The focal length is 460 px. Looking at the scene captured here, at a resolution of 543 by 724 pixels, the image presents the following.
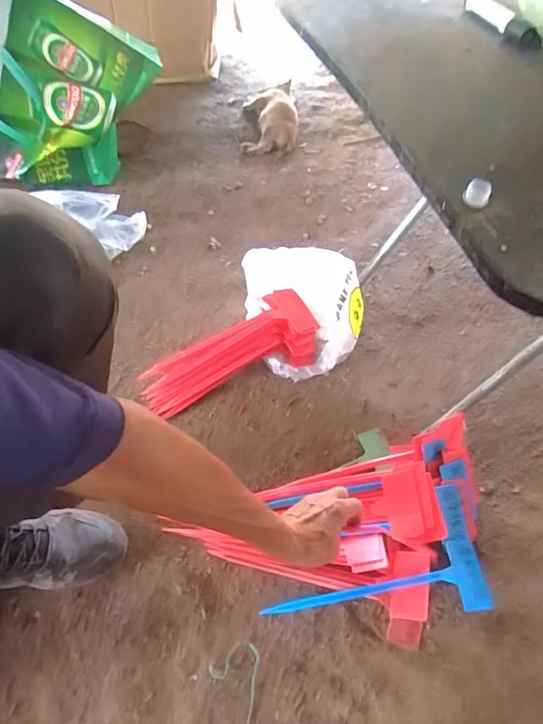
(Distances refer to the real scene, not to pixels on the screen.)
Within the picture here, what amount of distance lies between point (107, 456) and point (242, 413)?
46.5 centimetres

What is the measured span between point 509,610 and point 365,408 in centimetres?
35.8

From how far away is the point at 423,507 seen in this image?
62.1 centimetres

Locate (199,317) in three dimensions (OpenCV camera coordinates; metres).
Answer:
(-0.135, -0.079, 0.914)

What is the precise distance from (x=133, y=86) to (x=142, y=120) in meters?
0.351

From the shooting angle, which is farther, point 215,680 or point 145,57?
point 145,57

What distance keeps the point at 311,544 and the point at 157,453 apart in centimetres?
24.7

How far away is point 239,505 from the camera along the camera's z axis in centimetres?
42.8

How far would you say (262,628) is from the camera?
23.20 inches

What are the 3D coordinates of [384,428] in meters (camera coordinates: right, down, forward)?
(0.192, 0.117, 0.765)

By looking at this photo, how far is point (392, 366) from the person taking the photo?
2.781 ft

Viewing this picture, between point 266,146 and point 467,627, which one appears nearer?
point 467,627

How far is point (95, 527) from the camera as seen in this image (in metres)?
0.621

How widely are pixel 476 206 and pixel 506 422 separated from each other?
54.3 cm

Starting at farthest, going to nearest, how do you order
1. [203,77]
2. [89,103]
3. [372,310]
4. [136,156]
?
[203,77]
[136,156]
[89,103]
[372,310]

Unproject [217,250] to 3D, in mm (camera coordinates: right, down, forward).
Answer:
(-115, -241, 1068)

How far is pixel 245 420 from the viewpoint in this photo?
777 mm

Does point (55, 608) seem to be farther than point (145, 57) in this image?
No

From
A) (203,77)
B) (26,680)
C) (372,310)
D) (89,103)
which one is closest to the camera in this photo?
(26,680)

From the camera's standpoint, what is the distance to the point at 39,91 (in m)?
1.043

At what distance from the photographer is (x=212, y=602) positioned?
0.603 metres

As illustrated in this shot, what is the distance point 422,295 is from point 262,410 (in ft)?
1.410

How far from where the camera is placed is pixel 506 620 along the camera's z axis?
597mm
